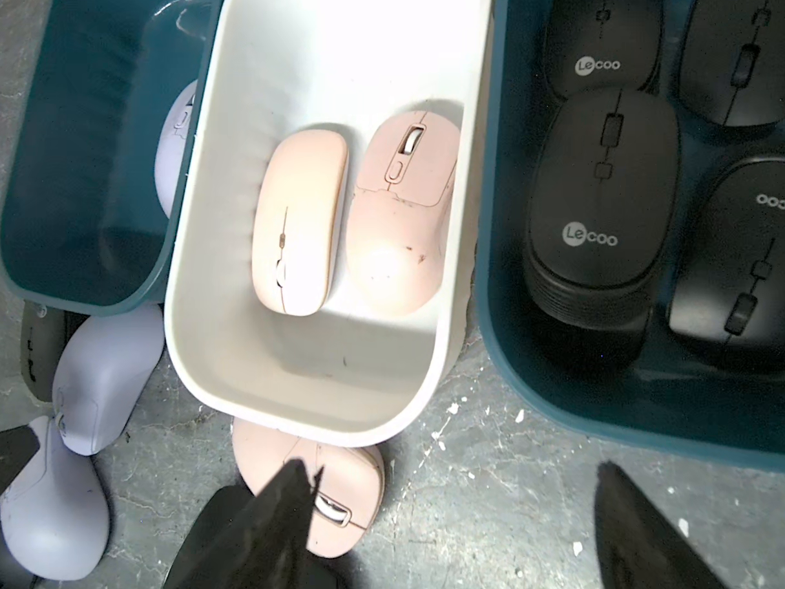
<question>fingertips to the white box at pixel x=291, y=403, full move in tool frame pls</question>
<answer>Left 3.3 inches, down 3.2 inches, forward 3.8 inches</answer>
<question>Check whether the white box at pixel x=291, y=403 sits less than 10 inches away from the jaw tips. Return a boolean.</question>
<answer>True</answer>
